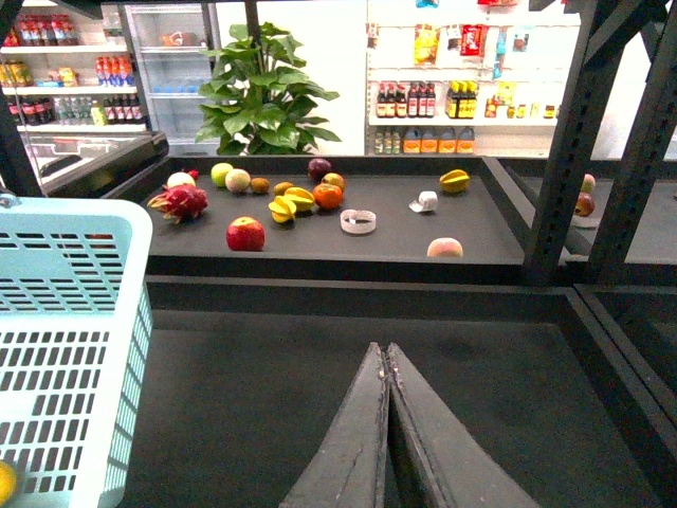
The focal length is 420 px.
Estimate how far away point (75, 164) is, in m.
1.281
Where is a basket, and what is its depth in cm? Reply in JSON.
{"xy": [76, 323], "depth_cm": 50.8}
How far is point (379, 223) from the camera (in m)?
1.185
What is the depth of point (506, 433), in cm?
59.4
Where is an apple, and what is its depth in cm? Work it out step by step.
Pixel: (245, 233)
Opposite edges: (226, 233), (263, 233)
Size in pixels = 263 - 226 = 37 px
Real size ≈ 9.1 cm
Distance from the camera = focal length * real size / size in pixels = 420 * 9.1 / 37 = 103.3 cm
